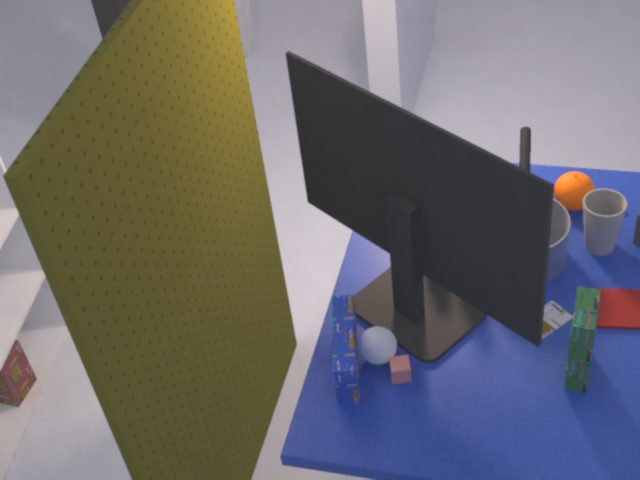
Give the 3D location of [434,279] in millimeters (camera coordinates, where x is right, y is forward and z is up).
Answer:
(199, 1686, -69)

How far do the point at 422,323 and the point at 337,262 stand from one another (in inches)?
46.83

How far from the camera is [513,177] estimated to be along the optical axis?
137.8cm

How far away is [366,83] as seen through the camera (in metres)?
3.617

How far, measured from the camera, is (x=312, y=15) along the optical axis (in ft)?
13.169

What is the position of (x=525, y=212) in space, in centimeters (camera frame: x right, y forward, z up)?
(29.7, 140.1, 4.0)

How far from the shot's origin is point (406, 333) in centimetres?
175.1

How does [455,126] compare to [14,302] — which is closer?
[14,302]

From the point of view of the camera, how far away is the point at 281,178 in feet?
10.706

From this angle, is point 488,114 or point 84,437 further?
point 488,114

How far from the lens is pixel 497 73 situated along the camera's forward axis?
3576mm

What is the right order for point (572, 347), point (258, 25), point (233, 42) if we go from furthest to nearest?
point (258, 25) > point (233, 42) > point (572, 347)

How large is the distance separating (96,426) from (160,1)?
1346 millimetres

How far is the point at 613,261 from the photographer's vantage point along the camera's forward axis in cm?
184.1

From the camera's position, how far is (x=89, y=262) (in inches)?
58.45

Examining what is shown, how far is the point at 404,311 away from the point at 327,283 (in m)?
1.120

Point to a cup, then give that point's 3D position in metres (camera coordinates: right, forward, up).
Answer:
(602, 220), at (0.519, 1.780, 0.036)

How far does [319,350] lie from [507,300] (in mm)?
377
